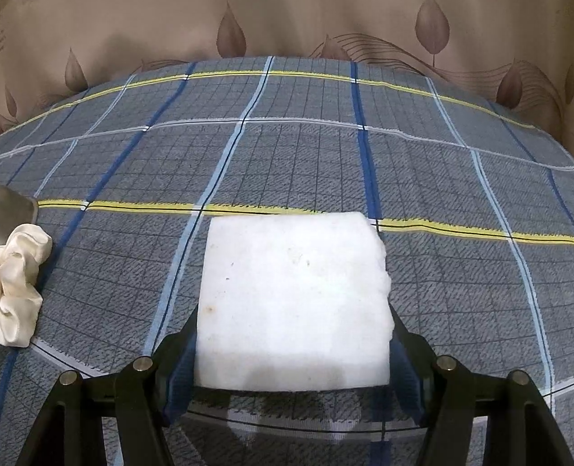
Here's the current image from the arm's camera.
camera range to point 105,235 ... 6.1 inches
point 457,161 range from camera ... 7.7 inches
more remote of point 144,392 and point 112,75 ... point 112,75
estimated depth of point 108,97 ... 12.0 inches
